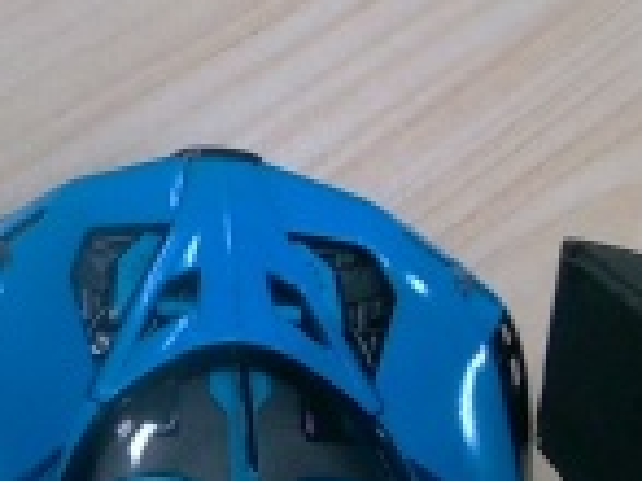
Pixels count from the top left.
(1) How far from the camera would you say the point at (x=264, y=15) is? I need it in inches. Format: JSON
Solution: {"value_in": 6.2}
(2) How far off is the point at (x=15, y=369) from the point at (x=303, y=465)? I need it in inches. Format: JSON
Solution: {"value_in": 1.3}
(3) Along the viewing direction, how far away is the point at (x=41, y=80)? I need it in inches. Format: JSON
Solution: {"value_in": 5.6}
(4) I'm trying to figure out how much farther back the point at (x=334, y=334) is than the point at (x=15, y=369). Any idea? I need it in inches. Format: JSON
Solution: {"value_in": 1.0}
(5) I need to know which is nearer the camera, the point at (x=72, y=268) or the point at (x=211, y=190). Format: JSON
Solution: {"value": "point at (x=72, y=268)"}
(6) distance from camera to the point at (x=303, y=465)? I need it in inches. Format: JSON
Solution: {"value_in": 3.9}
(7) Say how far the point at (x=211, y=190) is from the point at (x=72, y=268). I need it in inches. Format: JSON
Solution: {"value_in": 1.2}
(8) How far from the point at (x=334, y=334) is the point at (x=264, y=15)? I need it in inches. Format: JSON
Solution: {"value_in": 2.7}
